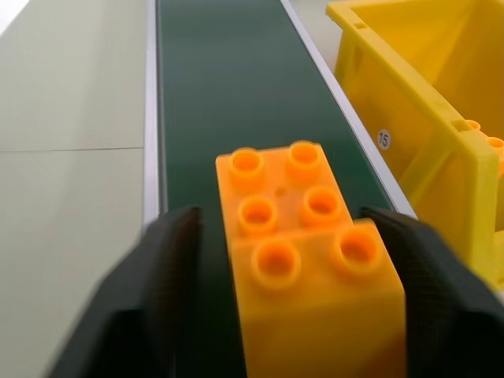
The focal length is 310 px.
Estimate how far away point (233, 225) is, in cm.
8.4
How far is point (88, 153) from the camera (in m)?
0.22
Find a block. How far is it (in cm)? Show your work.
Pixel: (319, 287)
Opposite edges: (233, 275), (387, 253)
Apparent size = sqrt((387 - 233)^2 + (275 - 253)^2) = 156 px
True size ≈ 3.6 cm
Distance = focal length * true size / apparent size = 310 * 3.6 / 156 = 7.2 cm
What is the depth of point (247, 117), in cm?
13.8
